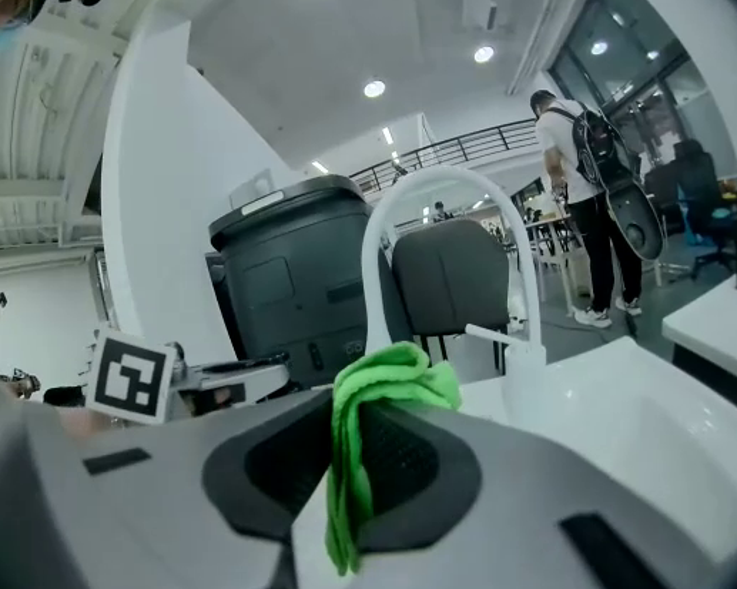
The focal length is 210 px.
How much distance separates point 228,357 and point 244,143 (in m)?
2.70

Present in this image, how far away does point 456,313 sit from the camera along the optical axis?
76.0 cm

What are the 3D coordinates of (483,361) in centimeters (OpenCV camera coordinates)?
(76.0, 44.0, 130.8)

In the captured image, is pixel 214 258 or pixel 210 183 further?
pixel 210 183

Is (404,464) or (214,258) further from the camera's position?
(214,258)

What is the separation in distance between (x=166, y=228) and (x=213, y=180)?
5.465 ft

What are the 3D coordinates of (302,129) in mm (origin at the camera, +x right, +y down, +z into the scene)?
(-1474, -3859, 4107)

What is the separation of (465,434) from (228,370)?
9.21 inches

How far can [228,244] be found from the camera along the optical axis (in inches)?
22.71

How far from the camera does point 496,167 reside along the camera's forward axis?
4.13 metres

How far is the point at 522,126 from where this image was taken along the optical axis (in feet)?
12.09

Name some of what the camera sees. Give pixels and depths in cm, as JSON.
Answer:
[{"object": "cloth", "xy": [369, 397], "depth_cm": 9.4}]

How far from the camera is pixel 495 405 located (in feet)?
0.98

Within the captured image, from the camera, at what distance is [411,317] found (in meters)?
0.82

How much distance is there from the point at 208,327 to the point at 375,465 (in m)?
0.61

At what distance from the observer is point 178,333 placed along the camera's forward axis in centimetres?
41.5

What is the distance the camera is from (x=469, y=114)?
3947mm

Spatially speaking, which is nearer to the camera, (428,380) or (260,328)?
(428,380)
